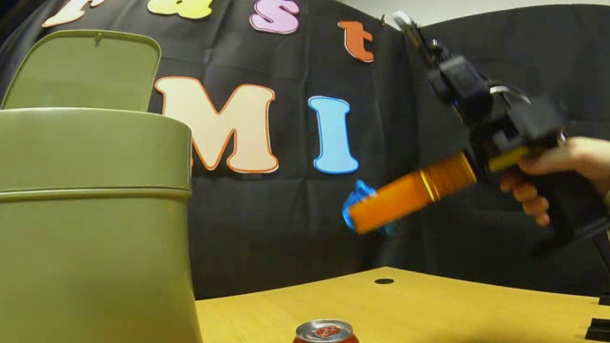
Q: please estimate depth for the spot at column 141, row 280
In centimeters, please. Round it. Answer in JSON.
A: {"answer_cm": 12}
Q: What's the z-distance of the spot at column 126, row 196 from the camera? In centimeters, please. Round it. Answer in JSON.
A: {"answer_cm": 12}
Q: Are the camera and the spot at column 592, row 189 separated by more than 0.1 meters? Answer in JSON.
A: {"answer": true}
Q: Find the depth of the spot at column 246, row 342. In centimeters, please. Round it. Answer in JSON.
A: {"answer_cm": 37}
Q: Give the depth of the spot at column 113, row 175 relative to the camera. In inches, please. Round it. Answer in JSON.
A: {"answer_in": 4}
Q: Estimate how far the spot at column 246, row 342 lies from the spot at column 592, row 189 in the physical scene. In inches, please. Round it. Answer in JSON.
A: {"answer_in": 20}
